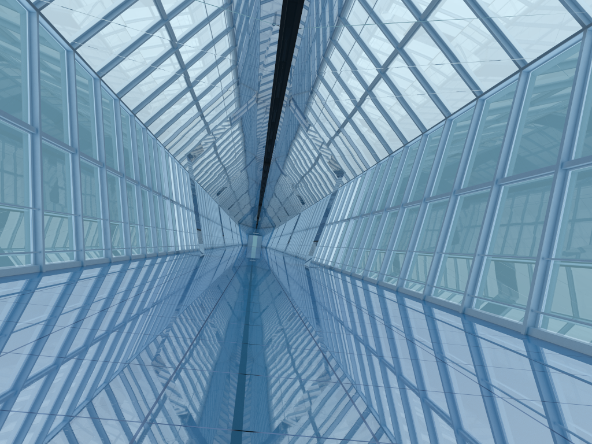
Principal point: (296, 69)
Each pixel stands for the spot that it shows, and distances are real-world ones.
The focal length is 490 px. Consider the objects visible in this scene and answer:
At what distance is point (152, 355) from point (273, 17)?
13.8ft

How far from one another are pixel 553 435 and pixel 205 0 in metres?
5.59

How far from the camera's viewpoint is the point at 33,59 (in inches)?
352

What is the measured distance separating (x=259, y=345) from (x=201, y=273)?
25.7 feet

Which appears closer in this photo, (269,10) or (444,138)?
(269,10)

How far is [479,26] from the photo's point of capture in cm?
726

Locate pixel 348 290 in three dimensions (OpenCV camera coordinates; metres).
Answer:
(1.12, 4.71, 10.44)

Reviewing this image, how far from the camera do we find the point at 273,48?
24.6ft

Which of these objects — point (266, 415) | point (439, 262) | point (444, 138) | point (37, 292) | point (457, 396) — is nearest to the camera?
point (266, 415)

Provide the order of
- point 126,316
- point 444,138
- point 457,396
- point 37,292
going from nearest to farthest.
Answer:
1. point 457,396
2. point 126,316
3. point 37,292
4. point 444,138

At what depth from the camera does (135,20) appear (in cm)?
816

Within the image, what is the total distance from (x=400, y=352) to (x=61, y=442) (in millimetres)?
3148

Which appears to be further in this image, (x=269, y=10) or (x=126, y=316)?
(x=269, y=10)

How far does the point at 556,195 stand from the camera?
22.5 ft

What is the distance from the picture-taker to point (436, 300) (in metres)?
9.36

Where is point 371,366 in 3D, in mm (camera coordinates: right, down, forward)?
(546, 2154, 3545)

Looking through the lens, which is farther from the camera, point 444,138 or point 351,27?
point 444,138

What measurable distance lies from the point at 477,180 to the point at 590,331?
12.7m

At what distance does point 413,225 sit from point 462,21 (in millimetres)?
23170

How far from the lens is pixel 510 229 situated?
31.0 meters

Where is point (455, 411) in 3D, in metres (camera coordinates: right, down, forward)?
(0.87, 1.87, 2.68)

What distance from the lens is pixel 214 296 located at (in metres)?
6.83

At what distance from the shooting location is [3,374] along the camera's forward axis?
2522 mm
